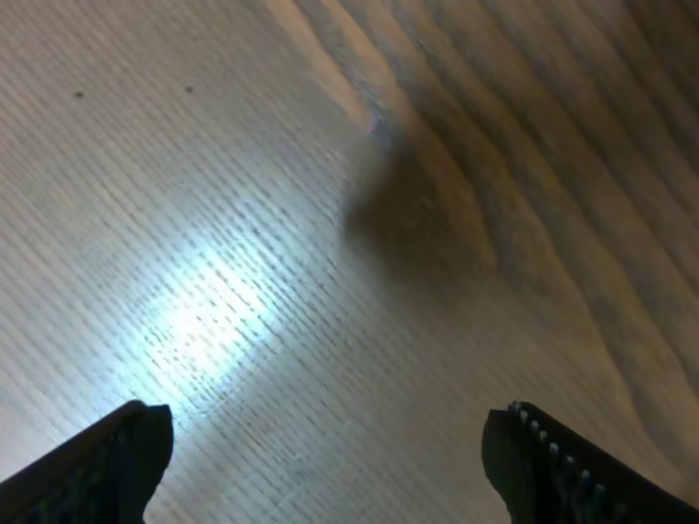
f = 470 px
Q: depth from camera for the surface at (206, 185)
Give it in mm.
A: Roughly 162mm from the viewpoint.
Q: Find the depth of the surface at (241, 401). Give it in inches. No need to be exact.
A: Maybe 7in.
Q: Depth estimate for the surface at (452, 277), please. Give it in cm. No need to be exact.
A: 16cm, roughly.
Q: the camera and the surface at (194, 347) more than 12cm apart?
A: Yes.
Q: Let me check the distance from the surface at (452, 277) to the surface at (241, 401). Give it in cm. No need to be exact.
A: I get 9cm.
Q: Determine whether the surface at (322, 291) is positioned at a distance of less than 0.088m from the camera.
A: No.
